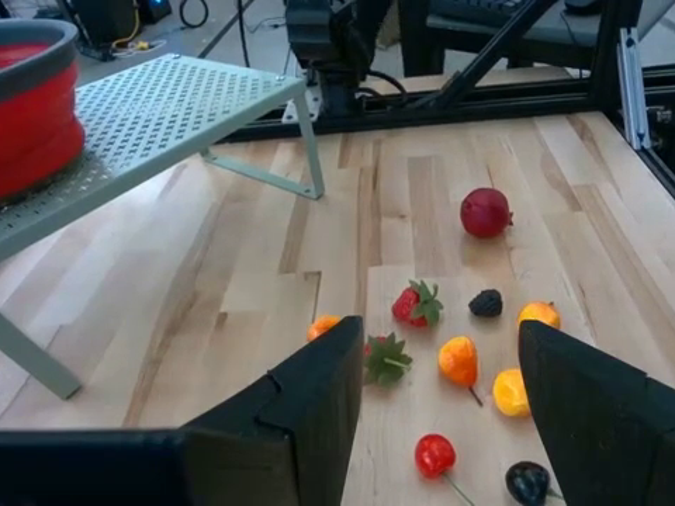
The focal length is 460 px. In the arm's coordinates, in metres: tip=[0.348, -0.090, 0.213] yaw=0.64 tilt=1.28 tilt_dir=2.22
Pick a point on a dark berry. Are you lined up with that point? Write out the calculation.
Dark berry: at (485, 307)
Spot straight below the gripper: below the picture
Gap right in the picture ≈ 0.051 m
Gap up in the picture ≈ 0.190 m
Picture right, in the arm's axes = (cos(yaw), sin(yaw)) = (cos(0.64), sin(0.64)) = (0.802, 0.597)
Picture up, in the arm's axes = (-sin(yaw), cos(yaw)) = (-0.597, 0.802)
Move = gap right × picture right + gap up × picture up = 0.051 × (0.802, 0.597) + 0.190 × (-0.597, 0.802) = (-0.073, 0.183) m
Goal = tip + move = (0.348, -0.090) + (-0.073, 0.183) = (0.275, 0.093) m
Distance to move = √((-0.073)² + 0.183²) = 0.197 m
Lined up (within 0.02 m)? 0.197 ≥ 0.02, so no
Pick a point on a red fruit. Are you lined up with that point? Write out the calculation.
Red fruit: at (485, 215)
Spot straight below the gripper: below the picture
Gap right in the picture ≈ 0.063 m
Gap up in the picture ≈ 0.285 m
Picture right, in the arm's axes = (cos(yaw), sin(yaw)) = (cos(0.64), sin(0.64)) = (0.802, 0.597)
Picture up, in the arm's axes = (-sin(yaw), cos(yaw)) = (-0.597, 0.802)
Move = gap right × picture right + gap up × picture up = 0.063 × (0.802, 0.597) + 0.285 × (-0.597, 0.802) = (-0.120, 0.266) m
Goal = tip + move = (0.348, -0.090) + (-0.120, 0.266) = (0.228, 0.176) m
Distance to move = √((-0.120)² + 0.266²) = 0.292 m
Lined up (within 0.02 m)? 0.292 ≥ 0.02, so no
